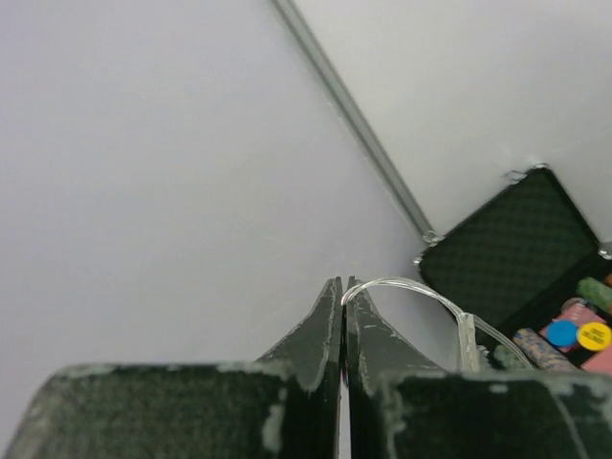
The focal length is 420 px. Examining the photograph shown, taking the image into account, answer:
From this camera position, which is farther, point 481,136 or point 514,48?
point 481,136

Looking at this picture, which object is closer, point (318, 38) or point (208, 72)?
point (208, 72)

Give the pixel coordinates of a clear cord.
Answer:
(419,288)

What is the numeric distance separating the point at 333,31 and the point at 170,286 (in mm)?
495

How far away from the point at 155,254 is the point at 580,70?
646mm

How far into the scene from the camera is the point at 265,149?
1.865ft

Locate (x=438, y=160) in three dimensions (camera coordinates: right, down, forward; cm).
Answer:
(25.2, -13.2, 76.4)

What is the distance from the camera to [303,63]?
699 mm

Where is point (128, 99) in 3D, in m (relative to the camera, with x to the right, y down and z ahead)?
(-0.177, -0.131, 0.438)

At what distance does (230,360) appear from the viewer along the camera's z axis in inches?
16.86

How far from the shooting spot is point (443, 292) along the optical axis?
0.718 metres

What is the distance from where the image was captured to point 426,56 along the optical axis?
652 mm

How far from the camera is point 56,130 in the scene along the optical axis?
379 mm

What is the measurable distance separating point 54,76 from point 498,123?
627 millimetres

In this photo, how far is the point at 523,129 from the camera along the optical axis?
675mm

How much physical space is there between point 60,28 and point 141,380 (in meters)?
0.474

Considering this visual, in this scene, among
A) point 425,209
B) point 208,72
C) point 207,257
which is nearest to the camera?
point 207,257

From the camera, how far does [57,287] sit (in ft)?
1.137
